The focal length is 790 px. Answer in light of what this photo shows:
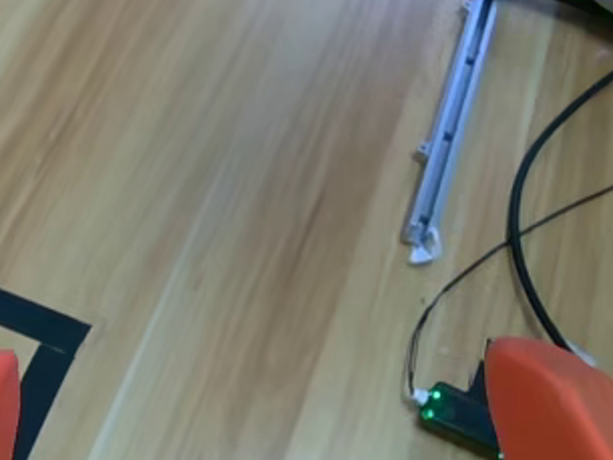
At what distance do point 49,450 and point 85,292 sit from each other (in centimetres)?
9.0

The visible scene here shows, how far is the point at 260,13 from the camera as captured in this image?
553 mm

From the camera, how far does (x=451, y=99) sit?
0.533m

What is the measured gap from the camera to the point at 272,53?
53.6cm

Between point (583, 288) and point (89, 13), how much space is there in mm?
353

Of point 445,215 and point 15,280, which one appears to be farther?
point 445,215

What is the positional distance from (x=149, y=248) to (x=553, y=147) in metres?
0.272

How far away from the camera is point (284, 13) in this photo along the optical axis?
557 mm

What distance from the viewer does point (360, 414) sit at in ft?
1.358

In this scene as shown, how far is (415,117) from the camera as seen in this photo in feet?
1.745

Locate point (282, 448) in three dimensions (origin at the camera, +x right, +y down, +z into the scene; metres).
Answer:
(-0.012, 0.111, 0.394)

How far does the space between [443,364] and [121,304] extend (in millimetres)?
178

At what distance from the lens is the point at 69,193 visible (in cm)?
44.7

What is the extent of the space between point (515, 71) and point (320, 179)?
173mm

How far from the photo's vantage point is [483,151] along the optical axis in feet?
1.731

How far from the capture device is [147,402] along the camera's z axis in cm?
39.1

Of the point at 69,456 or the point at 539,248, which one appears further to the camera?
the point at 539,248

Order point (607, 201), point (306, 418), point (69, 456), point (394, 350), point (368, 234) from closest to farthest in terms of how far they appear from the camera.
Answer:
point (69, 456) < point (306, 418) < point (394, 350) < point (368, 234) < point (607, 201)

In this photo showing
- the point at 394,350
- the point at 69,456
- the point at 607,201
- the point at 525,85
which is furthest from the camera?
the point at 525,85

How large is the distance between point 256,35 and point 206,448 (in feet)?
0.934

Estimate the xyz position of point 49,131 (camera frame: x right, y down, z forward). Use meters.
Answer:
(-0.153, -0.059, 0.466)

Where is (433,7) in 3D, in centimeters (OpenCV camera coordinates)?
(8.6, -15.4, 59.0)

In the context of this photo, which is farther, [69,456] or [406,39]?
[406,39]
